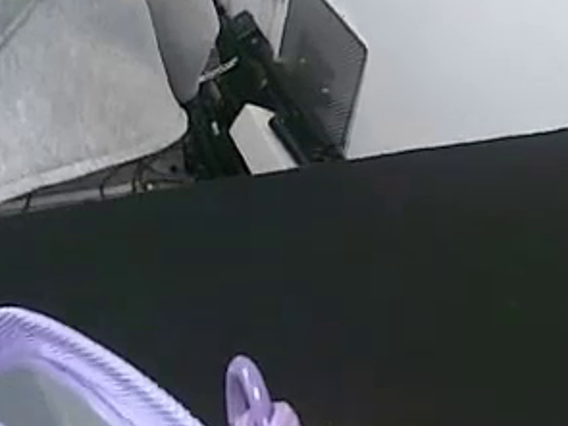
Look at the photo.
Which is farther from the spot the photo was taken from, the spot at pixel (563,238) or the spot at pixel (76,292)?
The spot at pixel (563,238)
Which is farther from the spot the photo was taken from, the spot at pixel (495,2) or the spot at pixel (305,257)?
The spot at pixel (495,2)
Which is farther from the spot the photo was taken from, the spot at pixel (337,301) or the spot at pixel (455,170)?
The spot at pixel (455,170)
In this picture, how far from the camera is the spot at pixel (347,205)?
630 mm
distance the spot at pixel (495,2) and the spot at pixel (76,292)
699 mm
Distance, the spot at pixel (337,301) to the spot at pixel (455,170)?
177 mm
